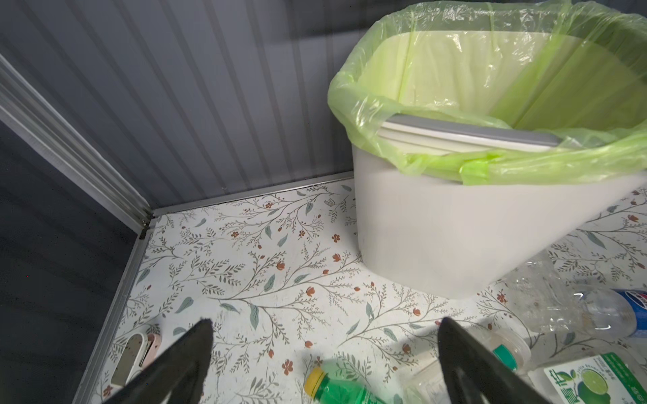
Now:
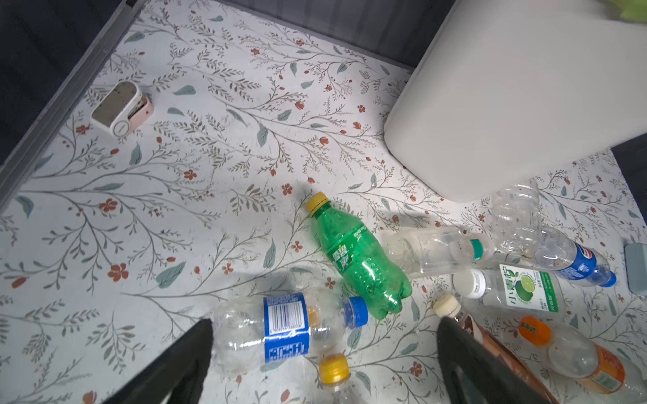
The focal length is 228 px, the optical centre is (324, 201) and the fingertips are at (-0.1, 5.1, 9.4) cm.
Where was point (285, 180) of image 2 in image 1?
[283, 357]
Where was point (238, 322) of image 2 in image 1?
out of view
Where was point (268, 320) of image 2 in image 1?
out of view
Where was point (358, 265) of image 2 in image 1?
out of view
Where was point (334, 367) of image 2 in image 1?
out of view
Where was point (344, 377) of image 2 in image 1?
out of view
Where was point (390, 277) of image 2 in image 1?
out of view
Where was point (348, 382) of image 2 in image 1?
out of view
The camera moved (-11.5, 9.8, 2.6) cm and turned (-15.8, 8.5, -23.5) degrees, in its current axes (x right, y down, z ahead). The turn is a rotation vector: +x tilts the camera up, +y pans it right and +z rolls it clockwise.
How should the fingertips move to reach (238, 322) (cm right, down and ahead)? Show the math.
Match in image 1: out of view, so can't triangulate
Estimated depth ≈ 21.2 cm
Right of the camera ≈ -8.0 cm
Down from the camera ≈ 10.5 cm
From the fingertips = (right, down, depth) - fingertips = (-8.0, 10.5, 21.2) - (-0.1, 5.1, 9.4) = (-7.9, 5.4, 11.8) cm
Between the fingers? no
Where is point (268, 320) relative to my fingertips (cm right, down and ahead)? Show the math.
Match in image 1: out of view, so can't triangulate
Estimated depth ≈ 21.4 cm
Right of the camera ≈ -5.2 cm
Down from the camera ≈ 10.4 cm
From the fingertips = (right, down, depth) - fingertips = (-5.2, 10.4, 21.4) - (-0.1, 5.1, 9.4) = (-5.1, 5.3, 12.0) cm
Between the fingers? no
